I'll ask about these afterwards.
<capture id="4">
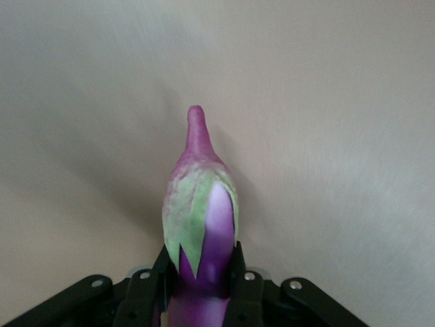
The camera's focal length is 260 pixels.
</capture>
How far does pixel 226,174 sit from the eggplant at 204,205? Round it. 2 cm.
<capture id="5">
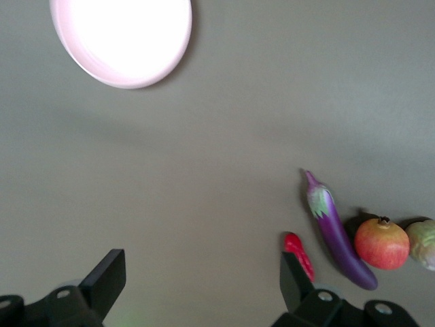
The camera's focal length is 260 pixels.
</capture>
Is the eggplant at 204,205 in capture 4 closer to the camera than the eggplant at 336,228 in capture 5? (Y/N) Y.
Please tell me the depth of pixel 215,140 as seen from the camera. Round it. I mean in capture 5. 44 cm.
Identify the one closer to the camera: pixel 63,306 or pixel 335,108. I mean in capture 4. Pixel 63,306.
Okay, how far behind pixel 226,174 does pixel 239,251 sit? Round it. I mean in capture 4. 2 cm.
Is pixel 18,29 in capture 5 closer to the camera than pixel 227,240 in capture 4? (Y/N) N.
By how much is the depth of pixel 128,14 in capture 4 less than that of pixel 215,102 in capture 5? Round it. 26 cm.
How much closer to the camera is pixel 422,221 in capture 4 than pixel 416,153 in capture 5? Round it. 24 cm.
